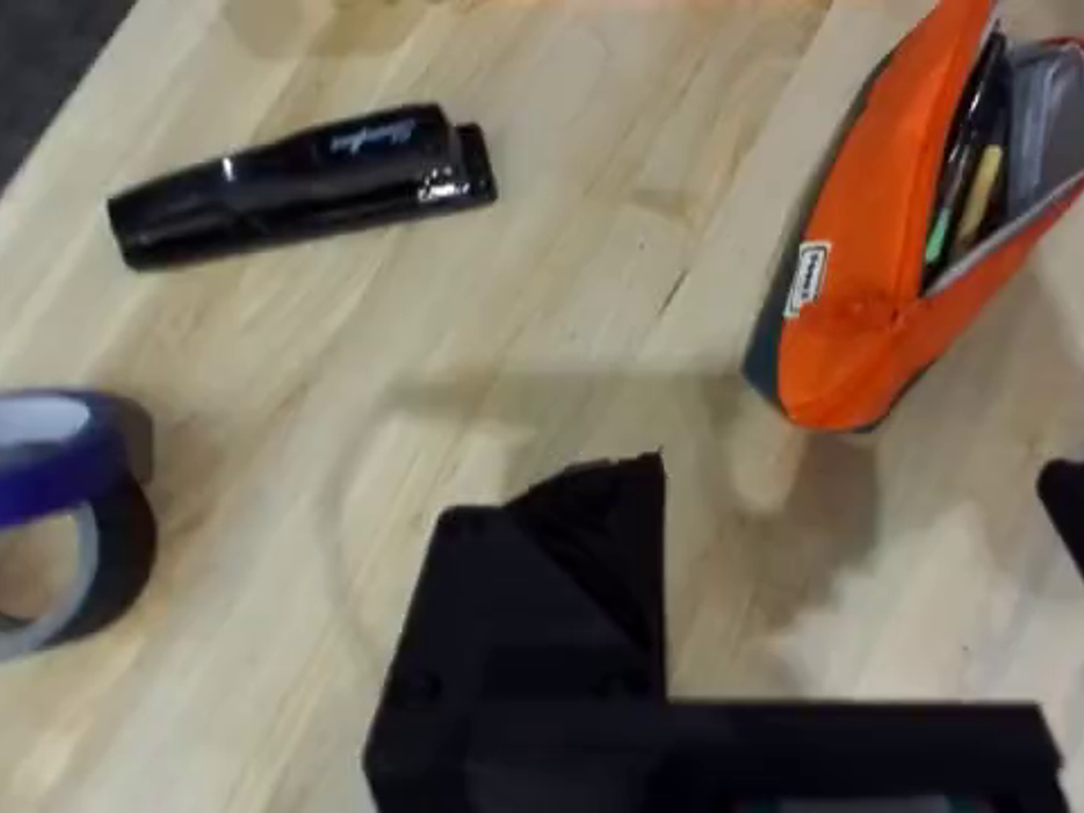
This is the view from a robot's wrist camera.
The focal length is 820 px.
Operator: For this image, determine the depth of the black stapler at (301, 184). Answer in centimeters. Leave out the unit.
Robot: 37.4
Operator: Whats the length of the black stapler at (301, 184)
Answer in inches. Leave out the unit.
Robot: 6.8
